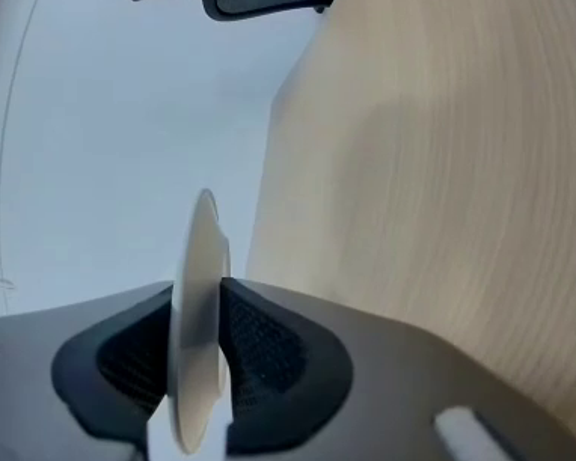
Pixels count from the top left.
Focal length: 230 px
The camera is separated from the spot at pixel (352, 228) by 24 cm.
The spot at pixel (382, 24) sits 17 cm from the camera.
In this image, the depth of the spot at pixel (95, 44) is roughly 54 cm.
